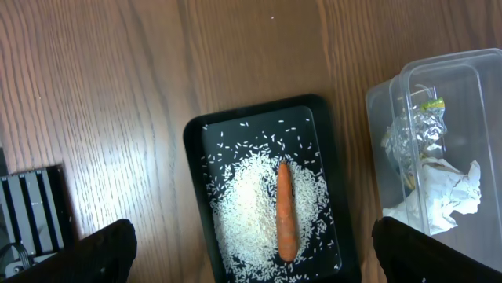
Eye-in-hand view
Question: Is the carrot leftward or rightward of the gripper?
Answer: Right.

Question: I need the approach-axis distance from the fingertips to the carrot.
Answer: Approximately 19.6 cm.

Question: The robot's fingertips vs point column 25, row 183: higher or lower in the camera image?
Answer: Lower.

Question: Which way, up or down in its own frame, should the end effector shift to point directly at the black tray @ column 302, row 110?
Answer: Down.

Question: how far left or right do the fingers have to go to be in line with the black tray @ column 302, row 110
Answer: Right 7.0 cm.

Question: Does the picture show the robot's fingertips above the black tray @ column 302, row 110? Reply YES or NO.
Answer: NO.

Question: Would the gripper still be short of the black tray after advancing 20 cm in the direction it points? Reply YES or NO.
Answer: YES.

